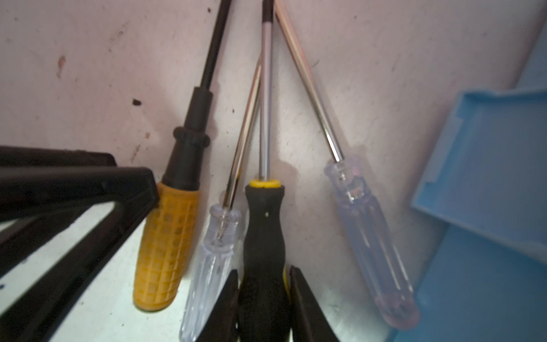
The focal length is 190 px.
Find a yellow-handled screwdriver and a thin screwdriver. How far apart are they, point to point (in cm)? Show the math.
Yellow-handled screwdriver: at (168, 235), depth ≈ 8.4 cm
Thin screwdriver: at (359, 210), depth ≈ 8.9 cm
Difference across the image ≈ 8.7 cm
Depth difference = 8.9 - 8.4 = 0.5 cm
Straight-line distance = √(difference across the image² + depth difference²) = √(8.7² + 0.5²) = 8.7 cm
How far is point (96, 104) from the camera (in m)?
0.099
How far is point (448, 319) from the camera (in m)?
0.072
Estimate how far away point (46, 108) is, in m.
0.102
